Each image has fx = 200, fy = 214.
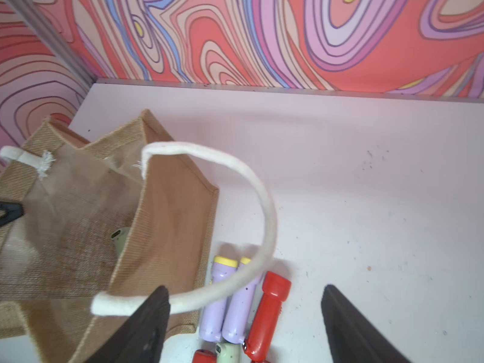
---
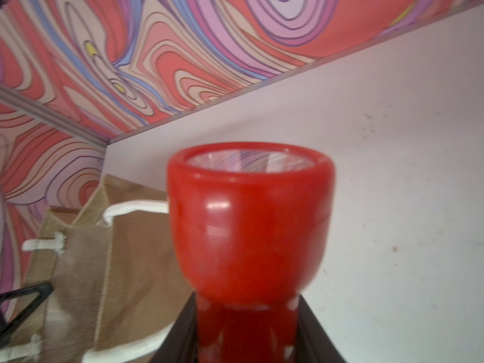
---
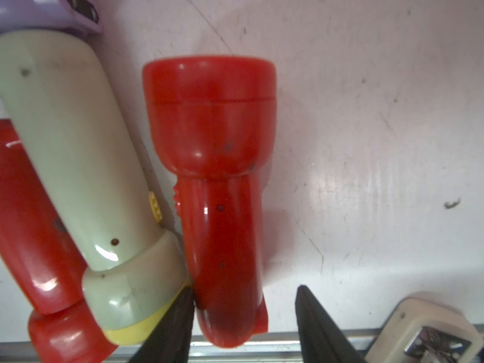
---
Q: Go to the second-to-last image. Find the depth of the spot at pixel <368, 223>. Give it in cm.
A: 33.7 cm
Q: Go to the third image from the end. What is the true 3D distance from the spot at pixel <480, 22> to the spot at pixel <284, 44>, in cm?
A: 36.6 cm
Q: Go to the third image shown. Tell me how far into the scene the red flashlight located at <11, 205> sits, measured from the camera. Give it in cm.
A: 9.4 cm
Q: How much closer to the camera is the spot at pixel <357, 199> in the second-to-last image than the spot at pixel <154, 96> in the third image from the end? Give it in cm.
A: 25.6 cm
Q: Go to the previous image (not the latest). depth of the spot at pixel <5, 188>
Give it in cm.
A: 54.1 cm
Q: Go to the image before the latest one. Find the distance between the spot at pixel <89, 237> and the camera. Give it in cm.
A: 35.5 cm
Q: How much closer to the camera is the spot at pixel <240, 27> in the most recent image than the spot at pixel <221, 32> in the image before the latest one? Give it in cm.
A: 35.5 cm
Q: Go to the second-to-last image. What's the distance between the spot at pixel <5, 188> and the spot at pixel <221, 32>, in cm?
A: 66.0 cm
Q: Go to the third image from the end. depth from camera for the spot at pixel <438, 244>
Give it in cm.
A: 36.4 cm
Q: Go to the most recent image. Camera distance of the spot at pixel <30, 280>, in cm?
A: 10.3 cm
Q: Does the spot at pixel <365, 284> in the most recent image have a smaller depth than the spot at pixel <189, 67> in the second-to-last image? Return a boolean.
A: true
